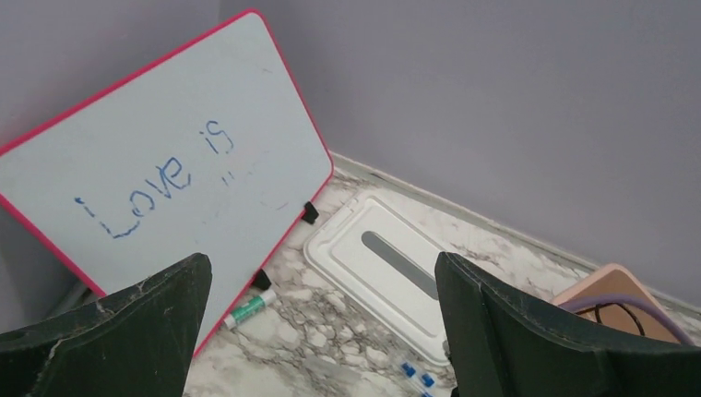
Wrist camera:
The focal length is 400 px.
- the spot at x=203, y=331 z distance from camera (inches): 19.4
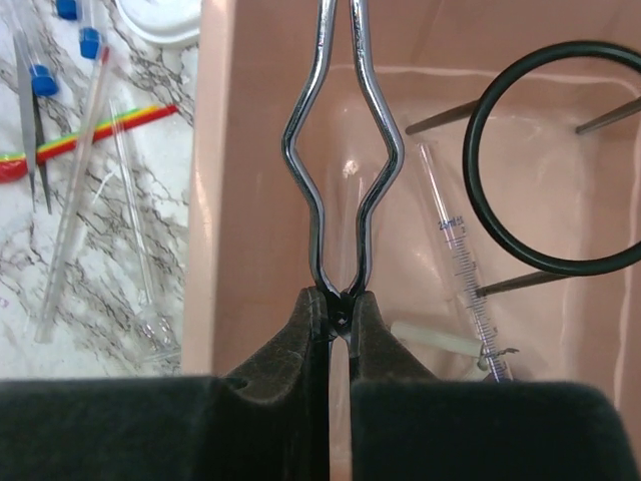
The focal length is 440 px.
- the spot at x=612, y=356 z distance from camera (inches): 8.8
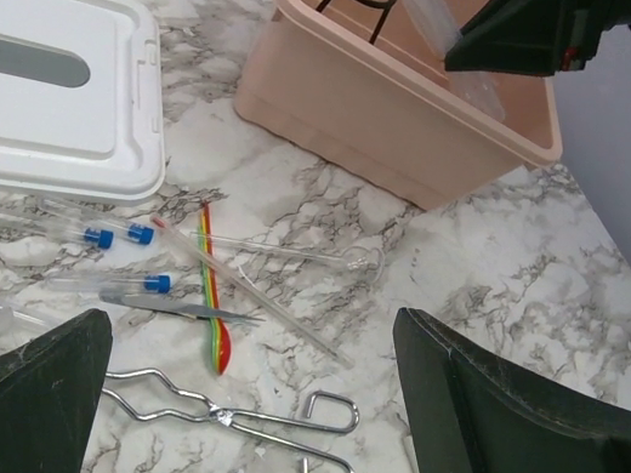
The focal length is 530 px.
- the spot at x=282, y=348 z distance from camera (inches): 16.3
